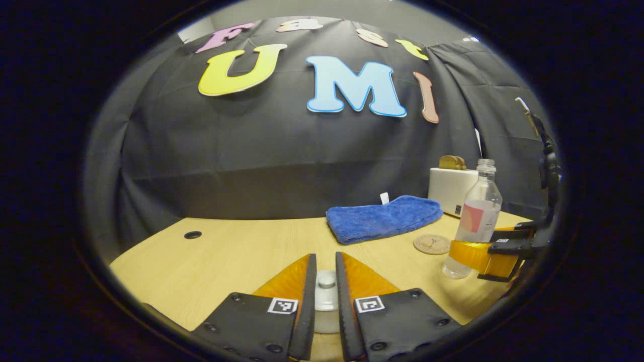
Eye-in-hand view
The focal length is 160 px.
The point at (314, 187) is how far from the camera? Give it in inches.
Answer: 20.2
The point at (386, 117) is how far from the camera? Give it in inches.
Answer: 20.3
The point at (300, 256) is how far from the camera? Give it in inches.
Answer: 11.2
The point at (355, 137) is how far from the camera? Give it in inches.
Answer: 20.1
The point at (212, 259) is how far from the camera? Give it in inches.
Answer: 9.1
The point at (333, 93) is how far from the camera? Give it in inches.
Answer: 18.9
